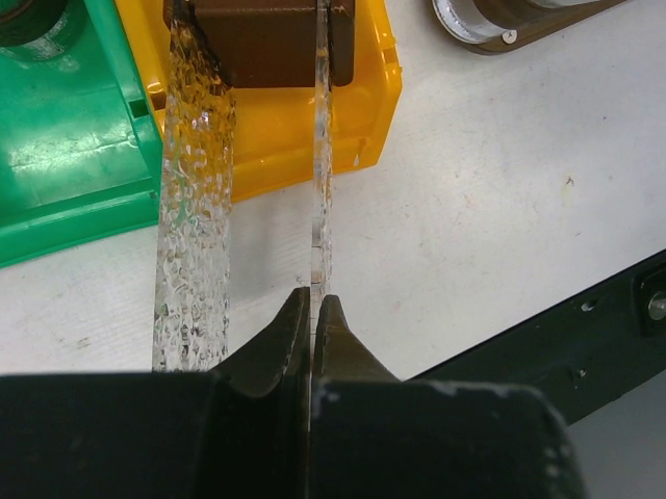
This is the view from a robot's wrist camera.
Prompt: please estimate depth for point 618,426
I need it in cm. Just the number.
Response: 43.3

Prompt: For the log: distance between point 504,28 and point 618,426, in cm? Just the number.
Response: 42.7

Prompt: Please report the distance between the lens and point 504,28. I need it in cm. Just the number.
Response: 23.5

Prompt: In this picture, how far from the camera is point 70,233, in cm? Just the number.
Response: 21.1

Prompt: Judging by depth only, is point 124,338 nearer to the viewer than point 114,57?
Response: no

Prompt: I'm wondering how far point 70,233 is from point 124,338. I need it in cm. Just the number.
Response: 9.0

